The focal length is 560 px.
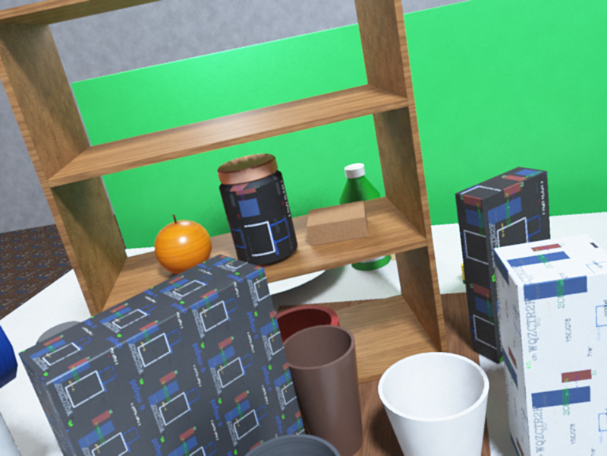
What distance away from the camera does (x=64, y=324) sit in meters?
0.61

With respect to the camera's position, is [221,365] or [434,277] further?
[434,277]

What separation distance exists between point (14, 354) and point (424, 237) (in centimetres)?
39.4

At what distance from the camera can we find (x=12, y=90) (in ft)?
1.59

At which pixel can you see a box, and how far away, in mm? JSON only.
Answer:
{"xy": [337, 223], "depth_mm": 613}

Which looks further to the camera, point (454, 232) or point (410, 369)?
point (454, 232)

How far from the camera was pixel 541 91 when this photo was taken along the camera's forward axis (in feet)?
3.18

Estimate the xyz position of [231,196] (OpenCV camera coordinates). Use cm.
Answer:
(-7.3, -3.2, 57.0)

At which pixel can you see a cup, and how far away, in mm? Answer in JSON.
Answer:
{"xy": [327, 384], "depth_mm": 487}

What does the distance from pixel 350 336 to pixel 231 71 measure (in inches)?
29.52

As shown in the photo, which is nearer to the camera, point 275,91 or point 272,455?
point 272,455

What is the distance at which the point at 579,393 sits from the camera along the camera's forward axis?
412 millimetres

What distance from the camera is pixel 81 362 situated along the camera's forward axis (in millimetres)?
357

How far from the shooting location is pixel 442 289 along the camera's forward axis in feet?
2.58

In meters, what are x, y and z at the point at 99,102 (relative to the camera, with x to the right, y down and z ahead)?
(-0.447, -0.273, 1.231)

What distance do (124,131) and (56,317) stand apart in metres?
0.46

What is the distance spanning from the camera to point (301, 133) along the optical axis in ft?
3.69

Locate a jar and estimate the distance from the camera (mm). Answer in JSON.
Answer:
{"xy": [257, 210], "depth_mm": 570}

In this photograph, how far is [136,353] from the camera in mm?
379

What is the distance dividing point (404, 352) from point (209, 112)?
2.326 ft
